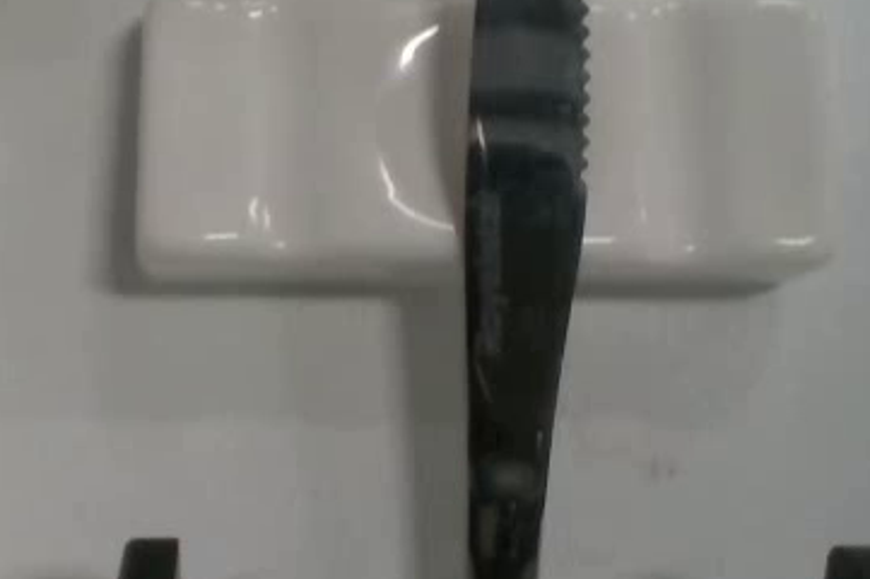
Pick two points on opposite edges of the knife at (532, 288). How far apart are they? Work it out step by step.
Physical size ≈ 1.7 cm
Opposite edges: (466, 286), (575, 290)
Apparent size = sqrt((575 - 466)^2 + (290 - 286)^2) = 109 px
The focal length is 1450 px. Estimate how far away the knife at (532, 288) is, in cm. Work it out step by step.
Distance = focal length * physical size / apparent size = 1450 * 1.7 / 109 = 22.6 cm
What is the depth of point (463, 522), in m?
0.235
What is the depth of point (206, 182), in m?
0.222
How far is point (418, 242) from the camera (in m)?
0.223
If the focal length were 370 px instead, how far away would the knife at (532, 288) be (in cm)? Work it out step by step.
Distance = focal length * physical size / apparent size = 370 * 1.7 / 109 = 5.8 cm
